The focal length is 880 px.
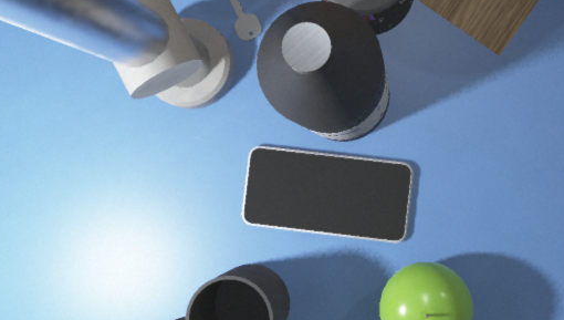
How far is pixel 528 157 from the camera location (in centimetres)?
81.4

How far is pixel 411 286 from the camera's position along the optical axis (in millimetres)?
758

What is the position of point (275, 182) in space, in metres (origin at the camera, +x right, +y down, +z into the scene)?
(-0.006, 0.021, 0.839)

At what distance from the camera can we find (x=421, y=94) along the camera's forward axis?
2.720ft

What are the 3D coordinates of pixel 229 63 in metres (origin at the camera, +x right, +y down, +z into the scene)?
(-0.049, -0.089, 0.824)

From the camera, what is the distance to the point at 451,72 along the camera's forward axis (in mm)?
826

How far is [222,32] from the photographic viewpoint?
2.814 feet

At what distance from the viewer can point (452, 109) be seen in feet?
2.706

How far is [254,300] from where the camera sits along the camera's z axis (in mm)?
843

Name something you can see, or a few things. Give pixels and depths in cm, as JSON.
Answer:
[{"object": "key", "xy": [244, 21], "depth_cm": 85.1}, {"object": "phone", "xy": [327, 194], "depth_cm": 83.1}, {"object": "bottle", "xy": [324, 71], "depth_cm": 55.0}]

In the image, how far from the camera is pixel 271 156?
84.0 centimetres
